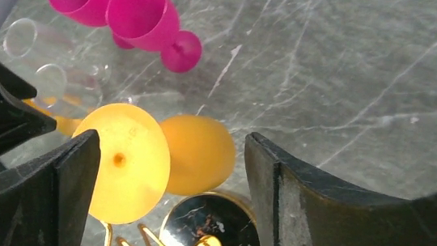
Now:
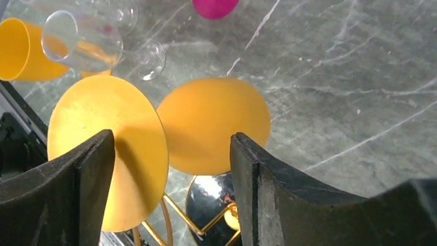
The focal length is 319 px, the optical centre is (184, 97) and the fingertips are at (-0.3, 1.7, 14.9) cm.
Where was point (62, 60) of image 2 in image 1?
[48, 108]
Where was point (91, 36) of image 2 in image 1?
[77, 86]
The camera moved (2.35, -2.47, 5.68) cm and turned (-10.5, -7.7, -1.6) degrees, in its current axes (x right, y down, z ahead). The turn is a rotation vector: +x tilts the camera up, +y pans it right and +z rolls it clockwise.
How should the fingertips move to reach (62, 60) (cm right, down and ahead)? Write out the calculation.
In image 1: (48, 108)
Lens distortion: small
Corrected for the turn = (48, 108) rotated by (10.5, 7.7, 1.6) degrees = (96, 47)
Shift in x = 96 − 62 = 34 px
Pixels from centre = 96 − 184 = -88 px
Depth = (focal length × move right − pixels from centre × move ahead) ÷ shift = (319 × 2.35 − (-88) × 5.68) ÷ 34 = (749.65 − (-499.84)) ÷ 34 = 1249.49 ÷ 34 = 36.7 cm
Right of the camera = (x − centre x) × depth ÷ focal length = (62 − 184) × 36.7 ÷ 319 = -14.0 cm
Down from the camera = (y − centre y) × depth ÷ focal length = (60 − 97) × 36.7 ÷ 319 = -4.3 cm
Offset = (right, down, depth) − fingertips = (-14.0, -4.3, 36.7) − (-0.3, 1.7, 14.9) = (-13.7, -6.0, 21.8) cm
If I closed now, would that point be between the fingertips? no
